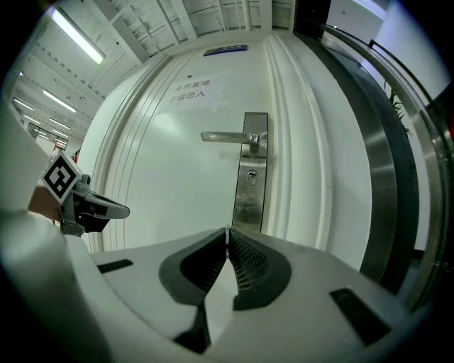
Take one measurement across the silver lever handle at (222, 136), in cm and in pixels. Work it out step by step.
Real size ≈ 13.1 cm
Endpoints: (200, 134), (259, 140)
Apparent size = √((259 − 200)² + (140 − 134)²) = 59 px
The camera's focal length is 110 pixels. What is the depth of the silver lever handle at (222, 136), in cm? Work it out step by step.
Depth = focal length × real size ÷ apparent size = 110 × 13.1 ÷ 59 = 24.4 cm
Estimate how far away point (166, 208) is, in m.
0.293
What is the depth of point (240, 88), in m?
0.336
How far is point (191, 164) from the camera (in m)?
0.305
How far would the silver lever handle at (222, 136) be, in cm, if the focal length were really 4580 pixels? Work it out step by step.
Depth = focal length × real size ÷ apparent size = 4580 × 13.1 ÷ 59 = 1016.9 cm
